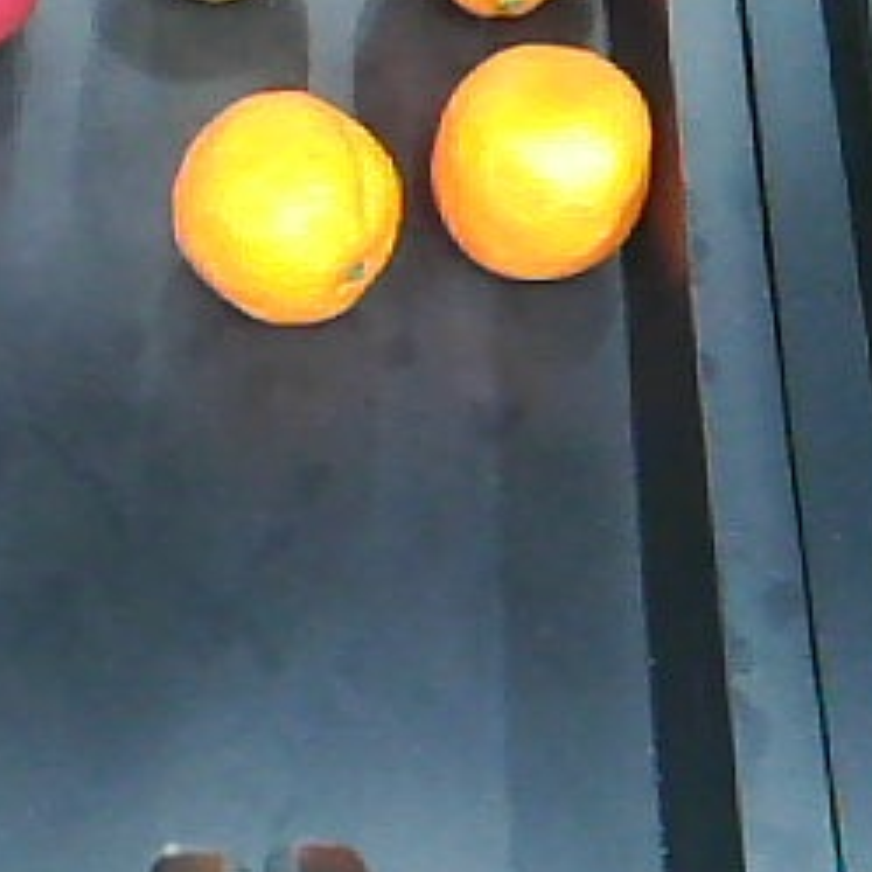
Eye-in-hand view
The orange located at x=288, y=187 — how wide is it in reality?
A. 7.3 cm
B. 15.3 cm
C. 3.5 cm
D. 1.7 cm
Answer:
A. 7.3 cm
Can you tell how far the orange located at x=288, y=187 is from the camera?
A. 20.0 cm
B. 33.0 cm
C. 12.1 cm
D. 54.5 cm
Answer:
D. 54.5 cm
